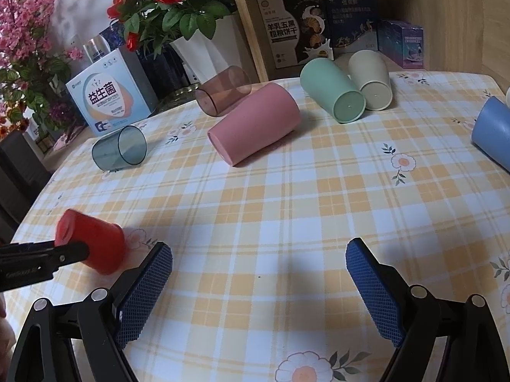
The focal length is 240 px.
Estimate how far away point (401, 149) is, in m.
0.24
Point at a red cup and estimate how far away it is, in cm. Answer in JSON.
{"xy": [105, 241], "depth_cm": 20.9}
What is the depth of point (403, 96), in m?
0.33
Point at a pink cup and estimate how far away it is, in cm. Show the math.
Pixel: (268, 114)
Opposite edges: (240, 103), (269, 145)
Size in pixels = sqrt((269 - 240)^2 + (145 - 103)^2) = 51 px
Real size ≈ 6.3 cm
Depth = focal length * real size / size in pixels = 240 * 6.3 / 51 = 29.6 cm
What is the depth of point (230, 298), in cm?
17.5
